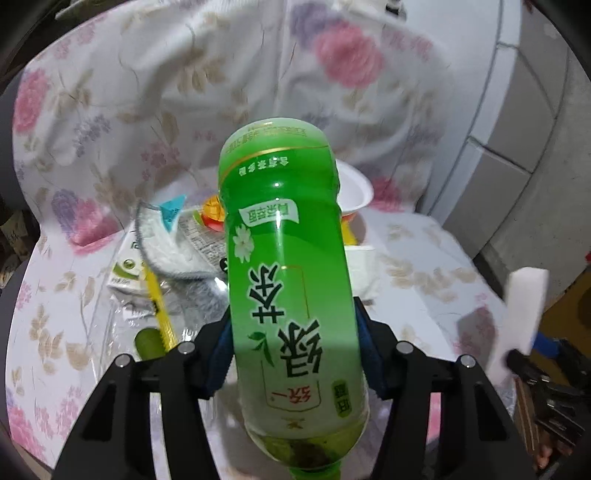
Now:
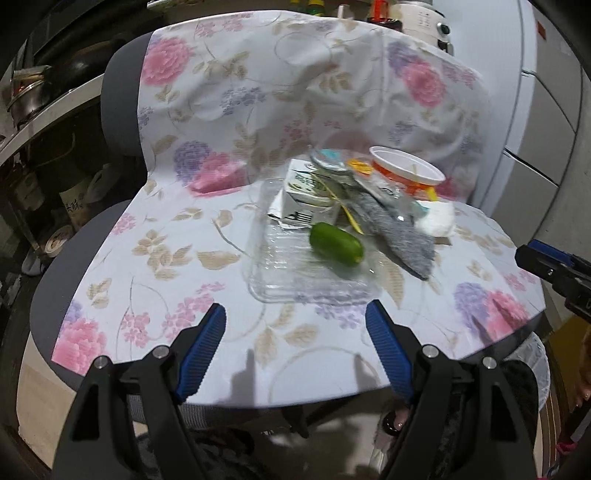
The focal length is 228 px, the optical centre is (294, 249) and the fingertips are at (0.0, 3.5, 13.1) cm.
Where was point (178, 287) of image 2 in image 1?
[57, 386]
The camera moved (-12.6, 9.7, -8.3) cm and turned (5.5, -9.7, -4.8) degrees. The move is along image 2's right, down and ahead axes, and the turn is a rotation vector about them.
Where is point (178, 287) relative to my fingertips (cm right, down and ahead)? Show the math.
Same point in image 1: (57, 386)
Lens distortion: too large to triangulate
Estimated depth ≈ 21.2 cm
Right of the camera ≈ -12.0 cm
Down from the camera ≈ 4.0 cm
Offset = (right, down, depth) - fingertips = (-12.0, 4.0, 21.2) - (0.0, 3.5, 13.1) = (-12.0, 0.5, 8.1) cm
Between the fingers? no
